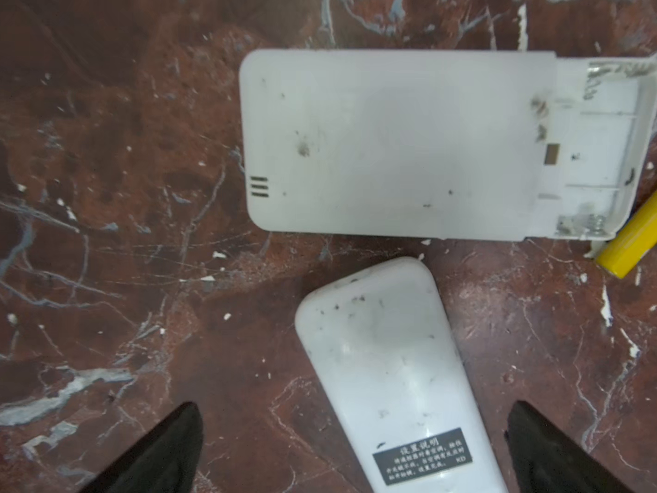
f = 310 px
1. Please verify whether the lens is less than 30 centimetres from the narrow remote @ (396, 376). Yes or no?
Yes
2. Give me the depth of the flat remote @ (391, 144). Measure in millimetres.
Looks like 94 millimetres.
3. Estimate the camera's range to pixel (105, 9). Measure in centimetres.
Close to 11.1 centimetres.
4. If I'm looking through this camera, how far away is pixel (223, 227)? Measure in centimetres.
12.7 centimetres or so.
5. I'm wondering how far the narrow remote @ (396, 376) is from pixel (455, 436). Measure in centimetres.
My estimate is 3.4 centimetres.
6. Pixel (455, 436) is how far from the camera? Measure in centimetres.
That's 11.9 centimetres.
